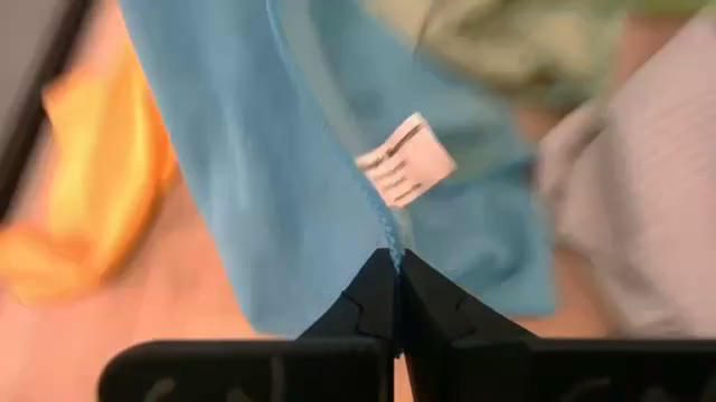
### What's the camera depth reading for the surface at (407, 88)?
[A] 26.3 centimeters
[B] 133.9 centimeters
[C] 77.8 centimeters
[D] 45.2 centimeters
[A] 26.3 centimeters

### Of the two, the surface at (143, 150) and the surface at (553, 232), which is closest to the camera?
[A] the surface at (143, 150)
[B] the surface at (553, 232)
[B] the surface at (553, 232)

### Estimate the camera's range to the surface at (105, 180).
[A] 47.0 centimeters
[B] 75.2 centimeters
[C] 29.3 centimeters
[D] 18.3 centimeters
[C] 29.3 centimeters

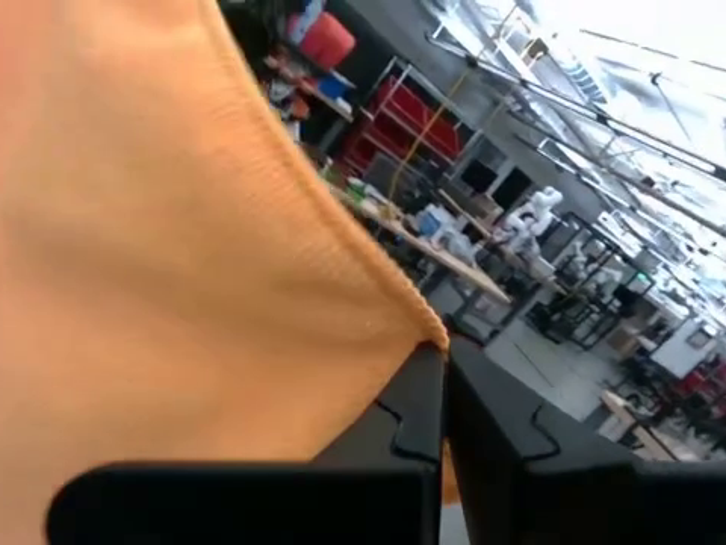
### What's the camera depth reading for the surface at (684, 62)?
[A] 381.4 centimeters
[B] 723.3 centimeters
[A] 381.4 centimeters

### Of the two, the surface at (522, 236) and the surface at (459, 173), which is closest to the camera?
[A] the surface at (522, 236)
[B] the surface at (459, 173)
[A] the surface at (522, 236)

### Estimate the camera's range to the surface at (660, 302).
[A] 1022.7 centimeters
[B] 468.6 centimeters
[B] 468.6 centimeters

